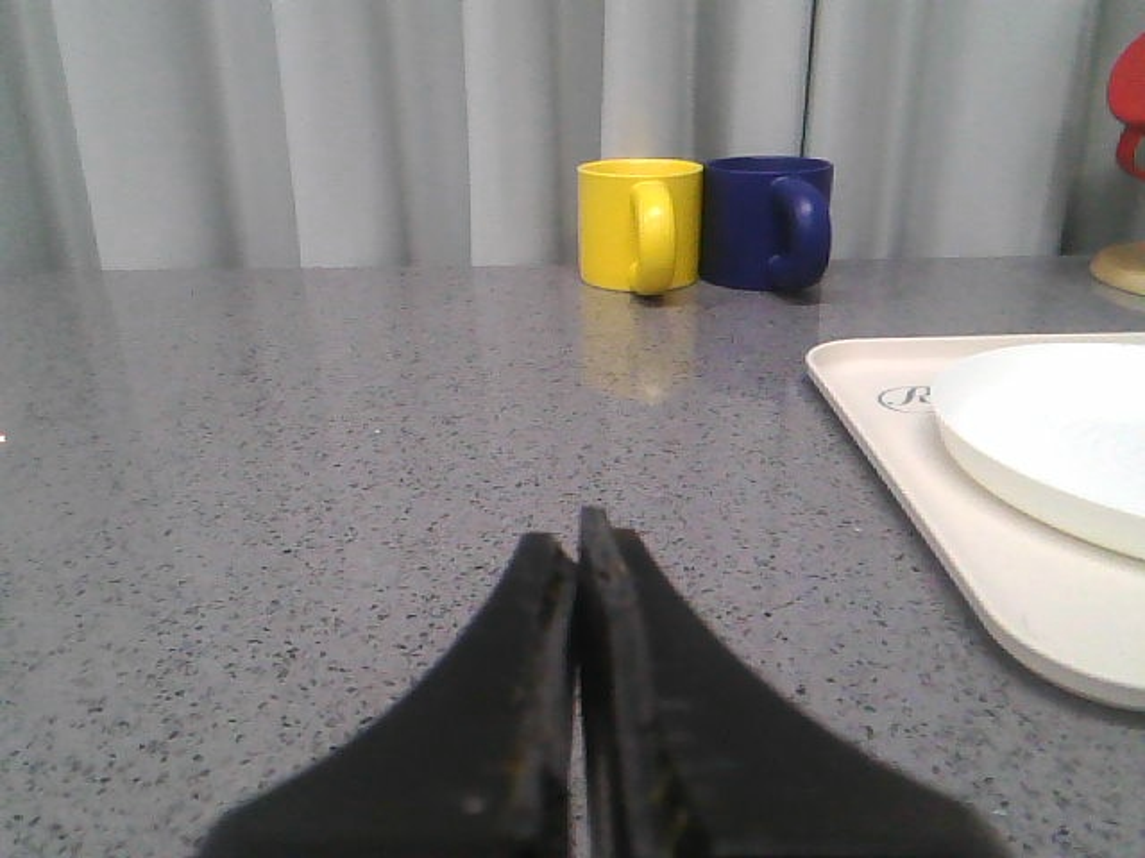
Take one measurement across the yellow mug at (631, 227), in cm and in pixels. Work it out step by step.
Real span ≈ 8.4 cm
Edges: (578, 227), (698, 227)
Apparent span = 698 - 578 = 120 px
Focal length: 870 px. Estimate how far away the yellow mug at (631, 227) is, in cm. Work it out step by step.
Distance from the camera = focal length * real span / apparent span = 870 * 8.4 / 120 = 60.9 cm
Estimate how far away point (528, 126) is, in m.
0.662
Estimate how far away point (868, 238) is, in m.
0.693
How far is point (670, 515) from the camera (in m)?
0.320
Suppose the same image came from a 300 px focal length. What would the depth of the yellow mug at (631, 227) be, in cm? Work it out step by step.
Distance from the camera = focal length * real span / apparent span = 300 * 8.4 / 120 = 21.0 cm
